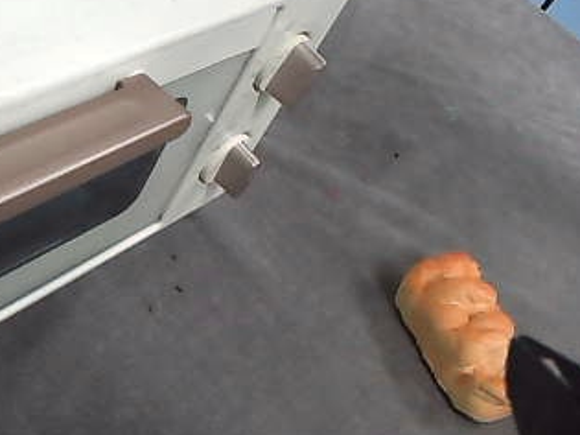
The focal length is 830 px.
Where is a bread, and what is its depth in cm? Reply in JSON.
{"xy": [457, 321], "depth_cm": 50.8}
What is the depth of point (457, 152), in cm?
69.8
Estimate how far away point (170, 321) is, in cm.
48.1
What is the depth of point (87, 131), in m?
0.282
